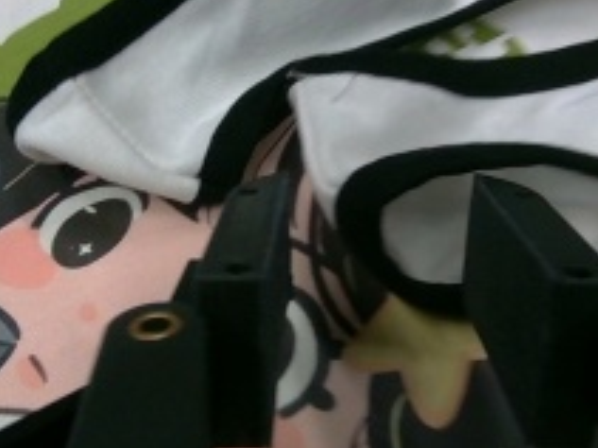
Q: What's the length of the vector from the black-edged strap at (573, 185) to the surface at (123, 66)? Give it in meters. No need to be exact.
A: 0.09 m
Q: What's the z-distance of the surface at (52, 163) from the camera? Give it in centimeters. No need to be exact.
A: 14 cm or so.
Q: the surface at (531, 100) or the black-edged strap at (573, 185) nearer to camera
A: The closer one is the black-edged strap at (573, 185).
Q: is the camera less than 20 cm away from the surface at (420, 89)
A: Yes
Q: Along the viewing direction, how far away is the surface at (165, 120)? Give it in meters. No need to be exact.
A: Looks like 0.13 m.
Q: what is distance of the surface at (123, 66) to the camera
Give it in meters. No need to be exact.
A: Around 0.13 m.
